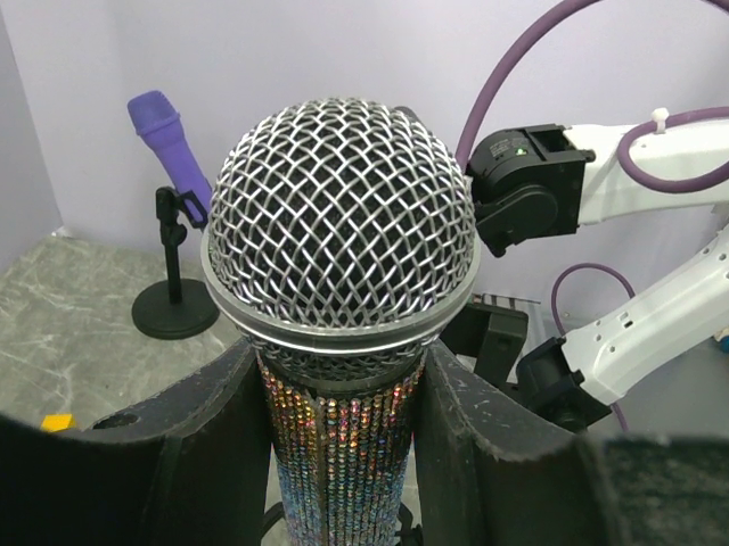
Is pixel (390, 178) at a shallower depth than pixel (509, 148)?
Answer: yes
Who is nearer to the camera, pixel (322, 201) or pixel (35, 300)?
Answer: pixel (322, 201)
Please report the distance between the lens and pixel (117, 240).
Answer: around 32.8in
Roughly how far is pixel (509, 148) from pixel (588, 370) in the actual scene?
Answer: around 9.0in
